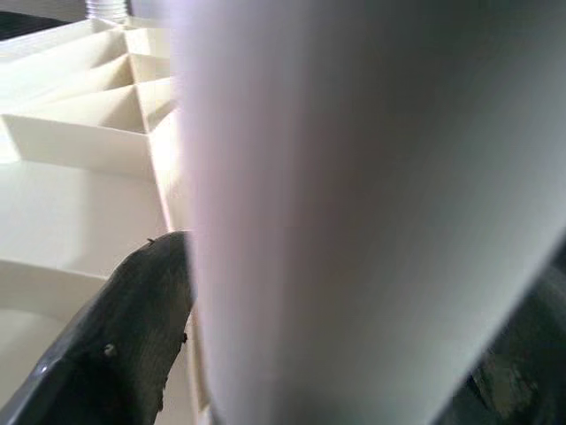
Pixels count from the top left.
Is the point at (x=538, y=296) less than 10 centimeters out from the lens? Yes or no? yes
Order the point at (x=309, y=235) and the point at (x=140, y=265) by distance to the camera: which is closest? the point at (x=309, y=235)
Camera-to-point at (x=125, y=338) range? 5.9 centimeters
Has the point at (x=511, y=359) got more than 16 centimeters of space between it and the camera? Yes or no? no
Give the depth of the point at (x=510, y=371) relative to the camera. 6.5 centimeters
